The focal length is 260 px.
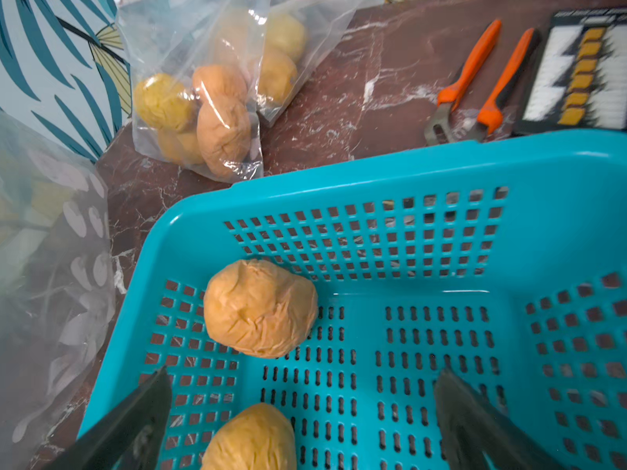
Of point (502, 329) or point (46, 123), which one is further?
point (46, 123)

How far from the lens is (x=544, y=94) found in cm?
22.9

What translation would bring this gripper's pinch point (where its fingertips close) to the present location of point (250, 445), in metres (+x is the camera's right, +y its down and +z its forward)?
(-0.033, 0.065, 0.057)

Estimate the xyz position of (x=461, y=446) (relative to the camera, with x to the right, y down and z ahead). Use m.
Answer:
(0.046, 0.061, 0.085)

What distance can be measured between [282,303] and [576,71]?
29.6 centimetres

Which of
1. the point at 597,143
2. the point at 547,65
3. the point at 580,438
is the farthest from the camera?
the point at 547,65

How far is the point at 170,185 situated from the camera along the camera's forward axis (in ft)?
1.20

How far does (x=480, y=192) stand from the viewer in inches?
5.55

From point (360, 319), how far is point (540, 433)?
114 millimetres

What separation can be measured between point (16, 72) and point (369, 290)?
64.1 cm

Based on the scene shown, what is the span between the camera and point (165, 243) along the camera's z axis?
0.577 feet

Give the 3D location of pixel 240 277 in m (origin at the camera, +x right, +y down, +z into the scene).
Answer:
(-0.049, 0.027, 0.174)

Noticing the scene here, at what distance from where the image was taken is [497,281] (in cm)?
18.7

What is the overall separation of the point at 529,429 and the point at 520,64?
0.27m

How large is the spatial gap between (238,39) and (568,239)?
0.30 meters

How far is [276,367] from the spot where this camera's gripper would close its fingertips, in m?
0.14

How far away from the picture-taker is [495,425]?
71mm

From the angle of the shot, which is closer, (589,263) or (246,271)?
(589,263)

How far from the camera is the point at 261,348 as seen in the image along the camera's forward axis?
0.18m

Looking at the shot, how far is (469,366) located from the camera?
0.592 ft

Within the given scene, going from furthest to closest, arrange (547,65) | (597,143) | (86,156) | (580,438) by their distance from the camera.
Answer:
(86,156)
(547,65)
(580,438)
(597,143)

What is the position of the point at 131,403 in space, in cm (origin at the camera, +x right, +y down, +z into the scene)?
(-5.2, 4.5, 7.4)

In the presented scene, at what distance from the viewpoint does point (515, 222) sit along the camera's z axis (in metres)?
0.15

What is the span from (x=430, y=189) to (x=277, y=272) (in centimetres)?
10.9

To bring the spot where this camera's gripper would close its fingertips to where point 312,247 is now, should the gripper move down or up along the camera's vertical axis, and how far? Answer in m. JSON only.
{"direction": "up", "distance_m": 0.041}

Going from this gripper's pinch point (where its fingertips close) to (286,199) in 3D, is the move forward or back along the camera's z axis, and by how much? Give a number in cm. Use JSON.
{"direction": "forward", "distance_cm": 6.2}

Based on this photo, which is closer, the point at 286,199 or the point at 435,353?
the point at 286,199
